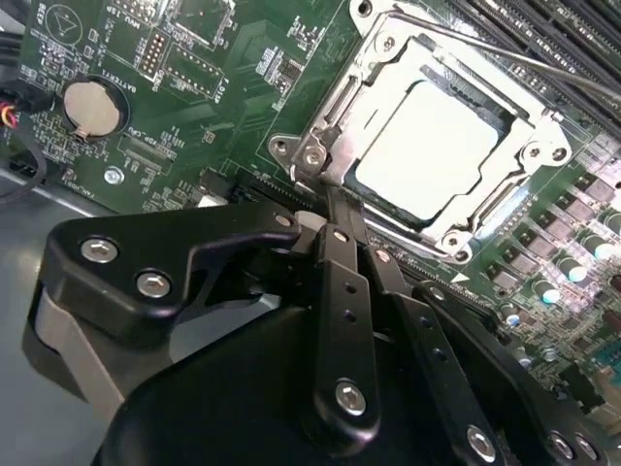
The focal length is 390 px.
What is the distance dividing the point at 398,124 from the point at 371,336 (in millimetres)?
87

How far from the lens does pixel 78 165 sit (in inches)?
6.22

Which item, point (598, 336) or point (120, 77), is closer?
point (120, 77)

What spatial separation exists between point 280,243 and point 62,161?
11.2cm

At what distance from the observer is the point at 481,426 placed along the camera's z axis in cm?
6.9

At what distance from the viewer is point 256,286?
10.9 cm

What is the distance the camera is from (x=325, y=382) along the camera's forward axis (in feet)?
0.207

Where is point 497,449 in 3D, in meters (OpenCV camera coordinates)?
(0.033, 0.038, 0.066)

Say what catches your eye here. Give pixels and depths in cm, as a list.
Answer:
- cpu (442, 147): 14.4 cm

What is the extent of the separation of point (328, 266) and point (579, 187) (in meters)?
0.124

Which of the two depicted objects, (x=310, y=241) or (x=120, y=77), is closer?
(x=310, y=241)

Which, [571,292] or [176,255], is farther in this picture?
[571,292]

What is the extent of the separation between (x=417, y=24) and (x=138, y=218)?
109mm

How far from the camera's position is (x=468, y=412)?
7.1 centimetres

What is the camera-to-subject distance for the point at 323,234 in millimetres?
117

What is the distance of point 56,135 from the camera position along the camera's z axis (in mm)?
152

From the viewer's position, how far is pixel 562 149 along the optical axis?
153 mm

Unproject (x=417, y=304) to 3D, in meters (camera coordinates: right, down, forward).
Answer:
(0.029, 0.019, 0.101)
